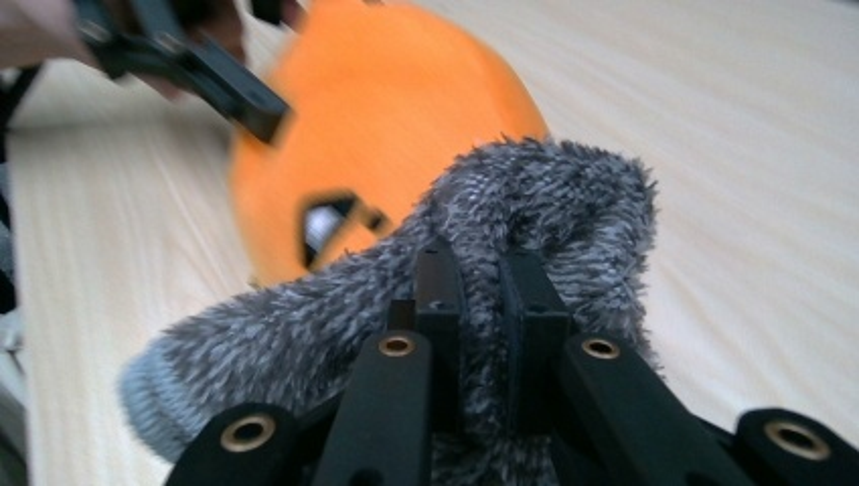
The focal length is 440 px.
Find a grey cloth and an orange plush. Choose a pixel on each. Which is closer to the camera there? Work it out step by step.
Grey cloth: pixel (554, 197), depth ~ 9.9 cm
Orange plush: pixel (402, 92), depth ~ 15.2 cm
Comparison: 9.9 < 15.2
Answer: grey cloth
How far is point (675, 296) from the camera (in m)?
0.192
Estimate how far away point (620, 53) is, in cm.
32.7
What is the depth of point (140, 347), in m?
0.192
